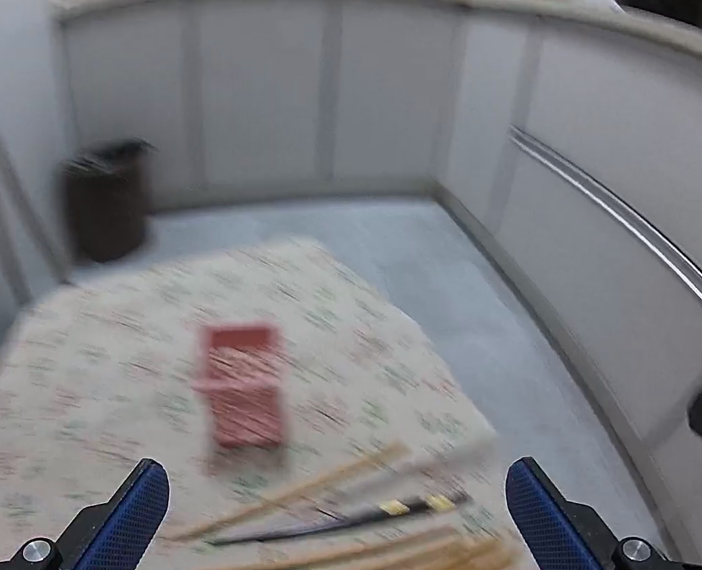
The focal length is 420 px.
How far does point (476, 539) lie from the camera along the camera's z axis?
1.040 ft

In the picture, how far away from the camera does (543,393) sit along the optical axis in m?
0.805

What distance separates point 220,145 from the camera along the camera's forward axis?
1196 mm

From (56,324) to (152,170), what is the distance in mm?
829

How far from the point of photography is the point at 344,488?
13.93 inches

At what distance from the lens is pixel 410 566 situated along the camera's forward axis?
0.295 metres

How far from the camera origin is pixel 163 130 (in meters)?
1.110

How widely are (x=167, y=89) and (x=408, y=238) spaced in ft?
2.800

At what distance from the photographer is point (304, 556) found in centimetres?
29.8

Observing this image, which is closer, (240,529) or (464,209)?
(240,529)

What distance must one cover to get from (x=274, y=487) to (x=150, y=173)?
3.751 ft

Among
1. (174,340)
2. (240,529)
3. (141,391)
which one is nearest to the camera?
(240,529)

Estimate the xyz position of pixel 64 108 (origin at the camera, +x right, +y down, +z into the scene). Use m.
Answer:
(-0.829, -0.564, 0.938)

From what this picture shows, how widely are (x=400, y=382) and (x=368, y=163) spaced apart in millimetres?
1036

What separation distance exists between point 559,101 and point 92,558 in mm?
1013

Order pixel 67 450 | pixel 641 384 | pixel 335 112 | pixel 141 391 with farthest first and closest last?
pixel 335 112 > pixel 641 384 > pixel 141 391 > pixel 67 450

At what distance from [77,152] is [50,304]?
2.577 ft

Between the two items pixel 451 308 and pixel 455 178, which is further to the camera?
pixel 455 178

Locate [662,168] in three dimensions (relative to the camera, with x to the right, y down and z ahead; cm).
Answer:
(53.2, -22.4, 55.0)

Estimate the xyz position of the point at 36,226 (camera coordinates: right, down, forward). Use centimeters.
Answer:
(-57.7, -13.4, 60.8)

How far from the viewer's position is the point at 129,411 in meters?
0.394

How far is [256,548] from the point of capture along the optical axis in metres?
0.299

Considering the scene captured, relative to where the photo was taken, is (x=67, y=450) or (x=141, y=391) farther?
(x=141, y=391)
